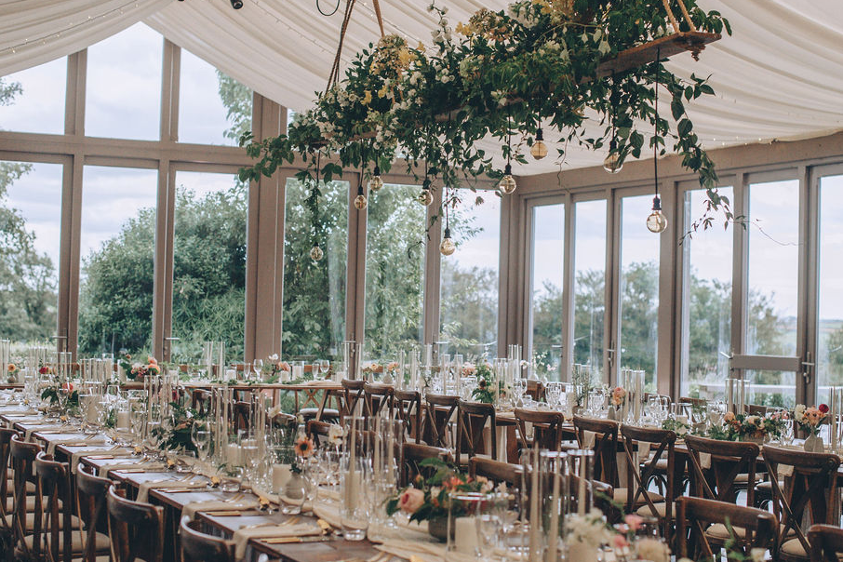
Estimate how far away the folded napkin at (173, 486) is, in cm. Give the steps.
Opposite edges: (135, 500), (209, 481)
True size ~ 34.6 cm
Apparent size = sqrt((209 - 135)**2 + (500 - 481)**2) = 76 px
Focal length ~ 950 px
Depth = focal length * true size / apparent size = 950 * 34.6 / 76 = 432.5 cm
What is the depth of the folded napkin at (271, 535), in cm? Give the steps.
Opposite edges: (234, 547), (317, 522)
True size ~ 31.6 cm
Apparent size = sqrt((317 - 234)**2 + (547 - 522)**2) = 87 px
Depth = focal length * true size / apparent size = 950 * 31.6 / 87 = 345.1 cm
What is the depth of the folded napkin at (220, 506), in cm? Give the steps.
Opposite edges: (181, 511), (259, 503)
True size ~ 31.8 cm
Apparent size = sqrt((259 - 181)**2 + (511 - 503)**2) = 78 px
Depth = focal length * true size / apparent size = 950 * 31.8 / 78 = 387.3 cm
